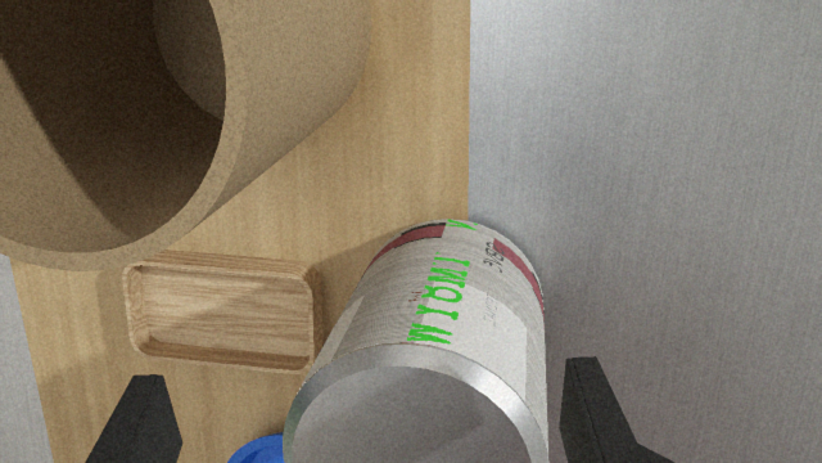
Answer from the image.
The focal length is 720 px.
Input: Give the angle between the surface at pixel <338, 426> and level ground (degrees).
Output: about 0°
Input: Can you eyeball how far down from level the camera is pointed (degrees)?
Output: about 68°
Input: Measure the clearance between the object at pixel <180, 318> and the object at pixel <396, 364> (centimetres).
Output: about 1.8 centimeters
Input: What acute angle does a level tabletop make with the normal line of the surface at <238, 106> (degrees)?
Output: about 90°
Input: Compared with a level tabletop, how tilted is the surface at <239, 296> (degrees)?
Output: about 0°
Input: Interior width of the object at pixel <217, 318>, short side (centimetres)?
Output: about 4.3 centimeters
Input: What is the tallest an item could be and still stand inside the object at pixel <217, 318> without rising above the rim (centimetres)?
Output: about 1.2 centimeters
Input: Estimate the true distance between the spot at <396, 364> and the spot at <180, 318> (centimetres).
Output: about 16.6 centimeters
